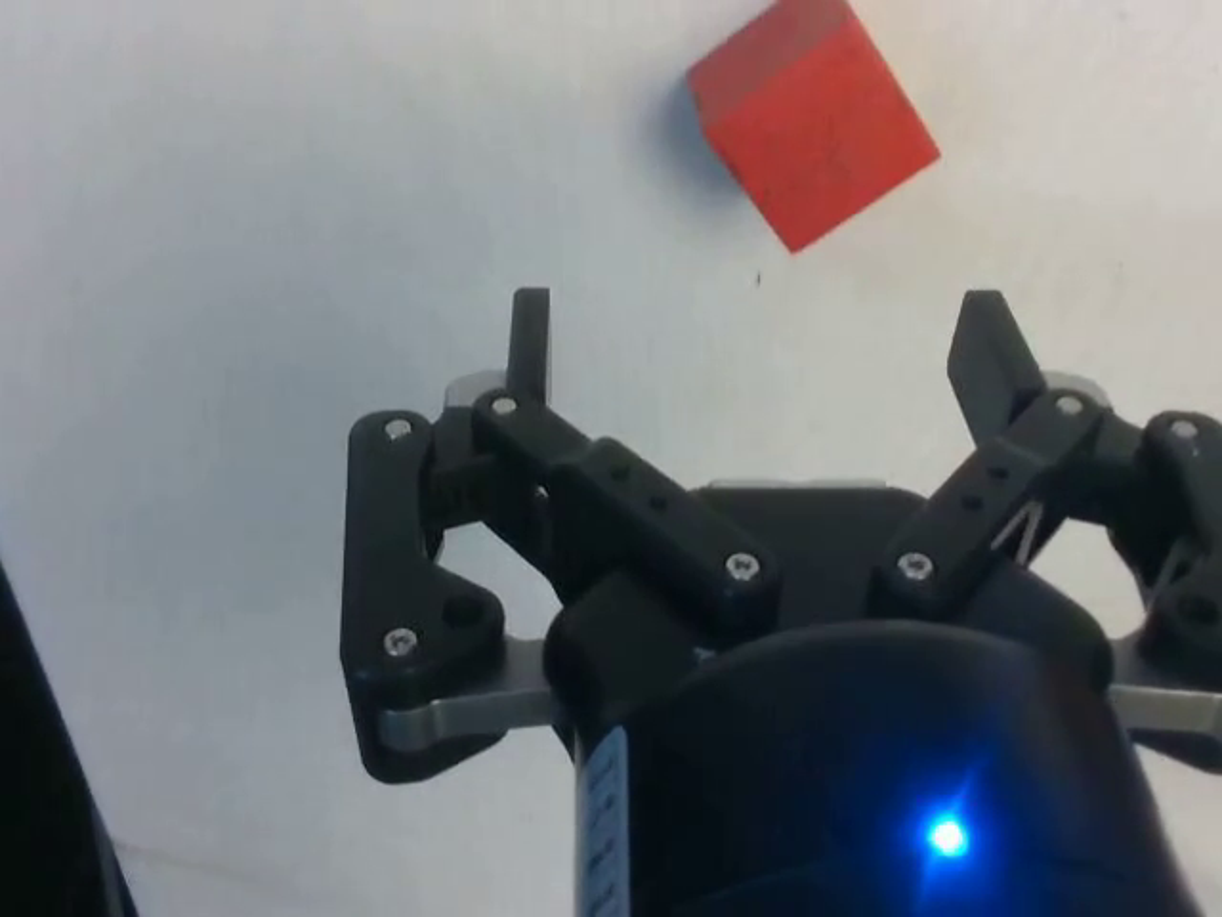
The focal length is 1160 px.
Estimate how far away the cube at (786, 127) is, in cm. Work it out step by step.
True span ≈ 4.9 cm
Edge pixels: (728, 167), (885, 61)
Apparent span = √((885 - 728)² + (167 - 61)²) = 189 px
Distance from the camera = focal length × true span / apparent span = 1160 × 4.9 / 189 = 30.1 cm
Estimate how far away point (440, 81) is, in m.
0.362
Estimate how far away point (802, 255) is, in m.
0.400
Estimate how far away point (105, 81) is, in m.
0.360
